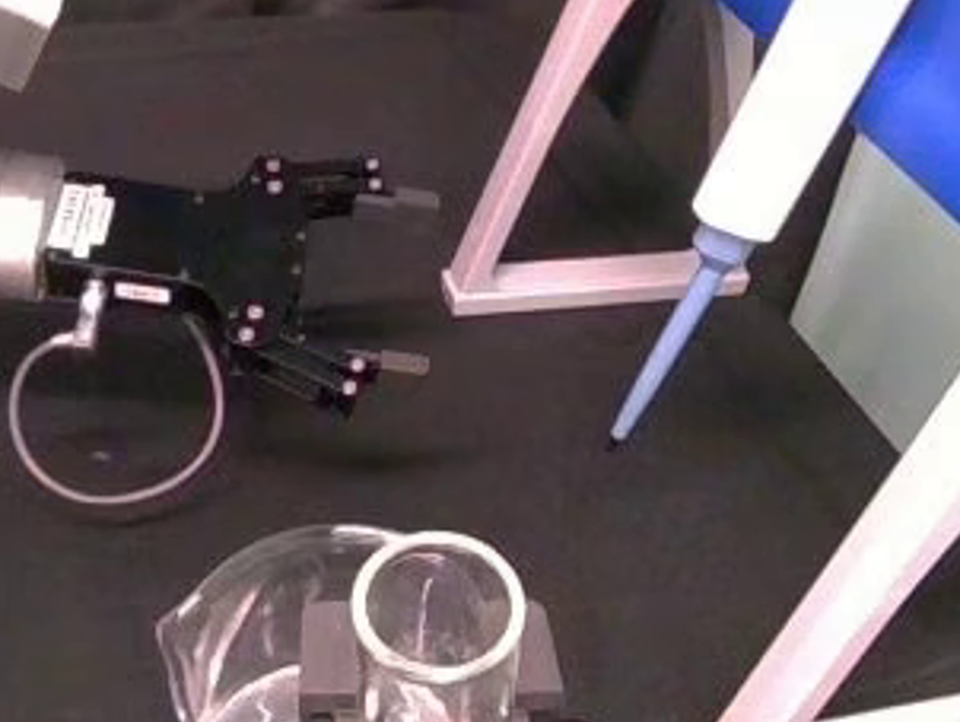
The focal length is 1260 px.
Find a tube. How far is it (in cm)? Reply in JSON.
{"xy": [440, 605], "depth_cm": 14.7}
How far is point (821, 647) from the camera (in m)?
0.383
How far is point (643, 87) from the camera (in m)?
1.035
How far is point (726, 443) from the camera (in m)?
0.584
